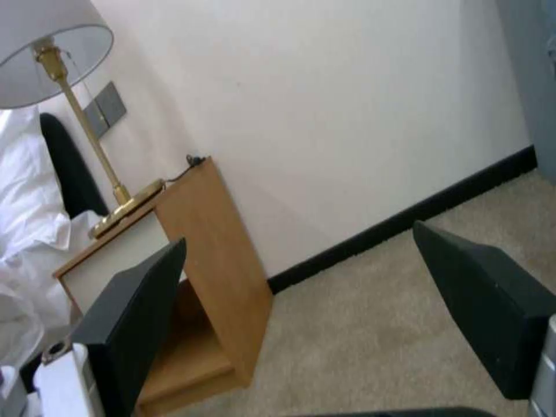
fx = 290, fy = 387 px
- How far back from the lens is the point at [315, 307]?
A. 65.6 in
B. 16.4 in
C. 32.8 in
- C
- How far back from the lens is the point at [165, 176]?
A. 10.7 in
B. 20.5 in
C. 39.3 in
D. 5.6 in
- C
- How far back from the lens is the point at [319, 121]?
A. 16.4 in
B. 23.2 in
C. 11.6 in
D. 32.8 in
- D
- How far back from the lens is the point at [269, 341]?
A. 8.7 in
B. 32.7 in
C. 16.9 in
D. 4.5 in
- B
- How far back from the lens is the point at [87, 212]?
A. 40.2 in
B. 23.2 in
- A
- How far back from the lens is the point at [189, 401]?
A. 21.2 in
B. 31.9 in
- B
